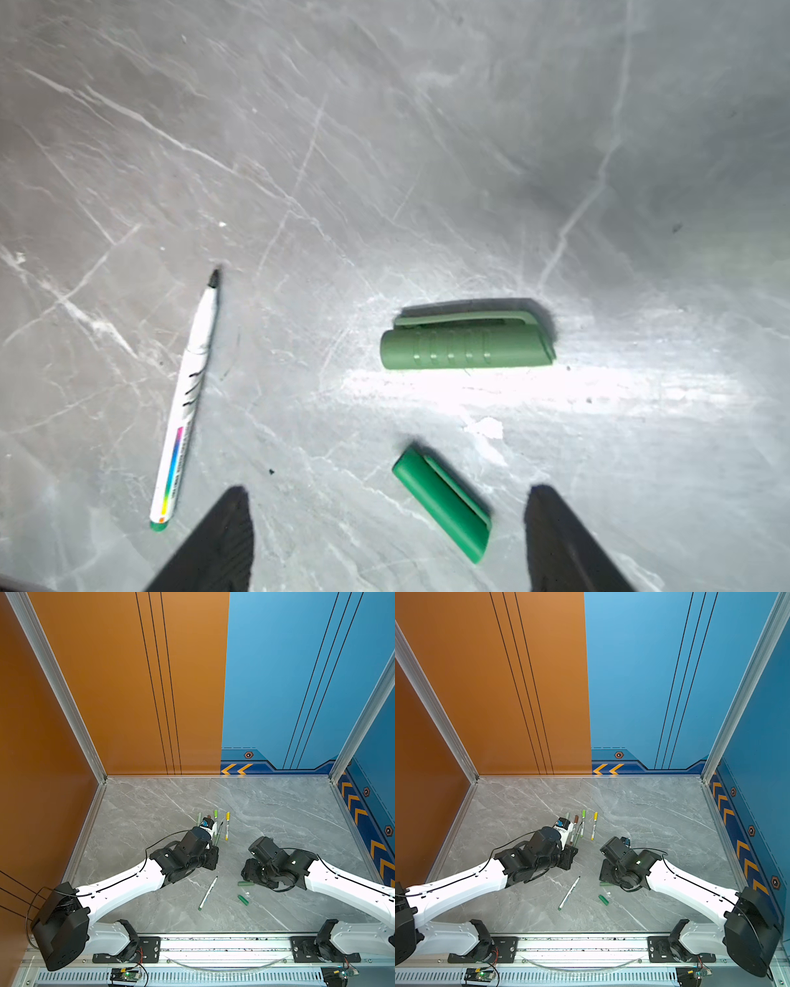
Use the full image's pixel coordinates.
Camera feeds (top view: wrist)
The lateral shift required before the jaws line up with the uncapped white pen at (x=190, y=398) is 9 cm left.
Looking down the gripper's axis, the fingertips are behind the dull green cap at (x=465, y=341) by 7 cm.
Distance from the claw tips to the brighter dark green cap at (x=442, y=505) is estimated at 9 cm.
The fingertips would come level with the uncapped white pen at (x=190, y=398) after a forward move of 10 cm.
